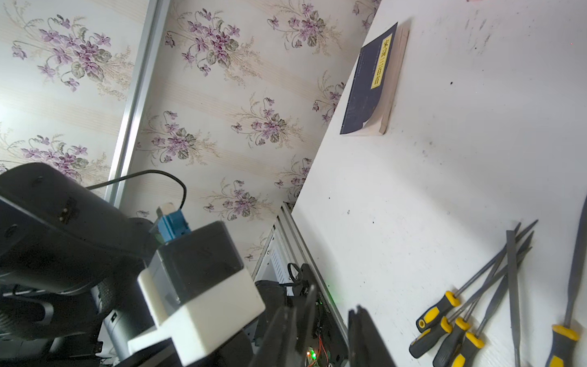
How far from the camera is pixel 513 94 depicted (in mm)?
284

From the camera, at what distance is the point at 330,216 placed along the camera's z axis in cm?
54.9

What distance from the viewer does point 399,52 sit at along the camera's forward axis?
1.475 ft

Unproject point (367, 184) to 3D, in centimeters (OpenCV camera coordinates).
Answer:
(13.1, 0.1, 47.1)

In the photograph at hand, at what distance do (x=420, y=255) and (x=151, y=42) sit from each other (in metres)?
0.562

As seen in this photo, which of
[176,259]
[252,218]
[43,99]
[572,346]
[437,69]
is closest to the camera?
[176,259]

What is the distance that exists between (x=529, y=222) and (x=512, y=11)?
0.237 metres

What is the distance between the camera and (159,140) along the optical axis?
0.619m

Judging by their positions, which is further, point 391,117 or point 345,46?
point 345,46

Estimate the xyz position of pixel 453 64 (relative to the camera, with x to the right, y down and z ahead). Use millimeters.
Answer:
(226, -155, 360)

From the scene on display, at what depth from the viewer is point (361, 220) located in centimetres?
46.7

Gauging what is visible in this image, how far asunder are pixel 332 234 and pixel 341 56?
0.395 meters

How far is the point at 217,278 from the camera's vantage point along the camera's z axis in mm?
126

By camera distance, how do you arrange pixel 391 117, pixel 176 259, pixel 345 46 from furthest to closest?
pixel 345 46 > pixel 391 117 > pixel 176 259

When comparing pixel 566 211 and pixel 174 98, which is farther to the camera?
pixel 174 98

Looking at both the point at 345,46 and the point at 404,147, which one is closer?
the point at 404,147

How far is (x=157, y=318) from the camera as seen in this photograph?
13.5 cm

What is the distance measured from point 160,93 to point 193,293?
0.557 meters

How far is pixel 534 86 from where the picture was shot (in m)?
0.266

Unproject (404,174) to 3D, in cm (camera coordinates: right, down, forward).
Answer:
(17.0, -1.3, 40.1)

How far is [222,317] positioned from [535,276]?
28.2 centimetres

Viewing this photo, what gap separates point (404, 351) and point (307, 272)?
24.1 cm

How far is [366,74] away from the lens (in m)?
0.512
